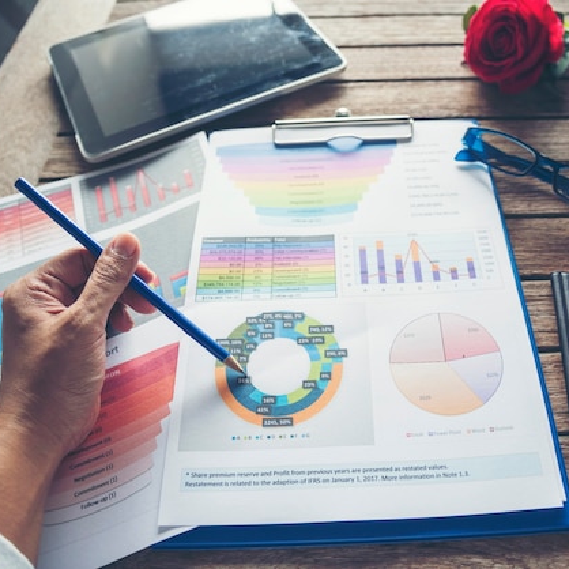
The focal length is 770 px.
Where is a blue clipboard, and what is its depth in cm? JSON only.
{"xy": [387, 526], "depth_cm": 39.8}
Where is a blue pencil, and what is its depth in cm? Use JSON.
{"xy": [135, 279], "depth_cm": 45.0}
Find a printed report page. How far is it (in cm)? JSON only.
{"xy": [355, 342], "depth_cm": 45.7}
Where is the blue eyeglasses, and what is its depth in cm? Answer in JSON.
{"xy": [550, 172], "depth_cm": 53.3}
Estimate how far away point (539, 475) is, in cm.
40.9
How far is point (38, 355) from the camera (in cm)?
42.1
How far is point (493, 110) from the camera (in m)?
0.583
